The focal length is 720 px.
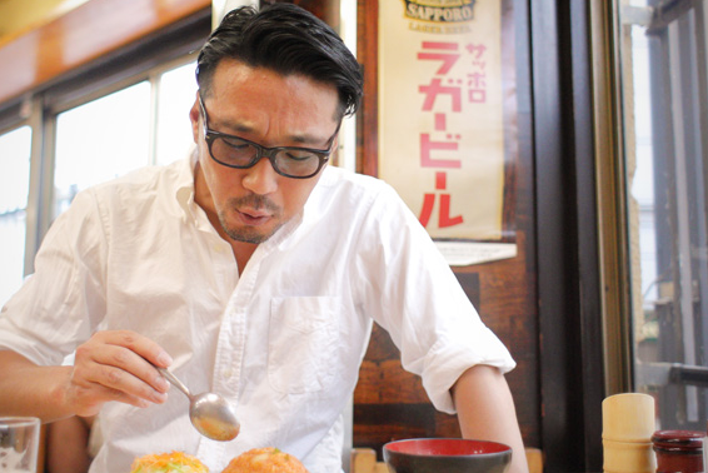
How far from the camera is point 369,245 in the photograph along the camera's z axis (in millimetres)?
1624

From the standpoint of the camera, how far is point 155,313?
5.07 ft

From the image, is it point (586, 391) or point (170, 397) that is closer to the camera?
point (170, 397)

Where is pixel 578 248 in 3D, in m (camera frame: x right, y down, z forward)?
(0.68, 0.04, 2.19)

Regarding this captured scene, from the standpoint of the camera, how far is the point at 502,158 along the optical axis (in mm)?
2227

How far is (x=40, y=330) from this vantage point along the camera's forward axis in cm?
140

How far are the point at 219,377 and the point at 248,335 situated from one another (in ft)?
0.34

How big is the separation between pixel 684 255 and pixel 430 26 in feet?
3.32

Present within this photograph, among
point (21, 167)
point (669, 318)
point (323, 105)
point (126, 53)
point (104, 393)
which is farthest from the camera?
point (21, 167)

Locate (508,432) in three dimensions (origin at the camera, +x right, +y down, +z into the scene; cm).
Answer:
(28, 35, 130)

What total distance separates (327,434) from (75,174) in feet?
12.6

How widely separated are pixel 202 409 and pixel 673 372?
5.22 feet

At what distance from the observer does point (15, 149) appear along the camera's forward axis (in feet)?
17.4

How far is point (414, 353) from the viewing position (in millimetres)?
1498

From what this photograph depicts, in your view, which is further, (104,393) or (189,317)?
(189,317)

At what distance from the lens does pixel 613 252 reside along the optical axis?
2.19 m

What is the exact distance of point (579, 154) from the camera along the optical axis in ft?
7.30

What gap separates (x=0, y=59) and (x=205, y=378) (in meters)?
3.83

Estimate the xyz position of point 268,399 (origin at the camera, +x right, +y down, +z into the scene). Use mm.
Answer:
(-182, 345, 1520)

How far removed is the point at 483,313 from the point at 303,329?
804 millimetres

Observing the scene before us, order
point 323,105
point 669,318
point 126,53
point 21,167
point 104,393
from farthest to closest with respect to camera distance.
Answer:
point 21,167
point 126,53
point 669,318
point 323,105
point 104,393

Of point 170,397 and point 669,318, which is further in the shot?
point 669,318

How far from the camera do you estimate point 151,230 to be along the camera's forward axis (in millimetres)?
1582
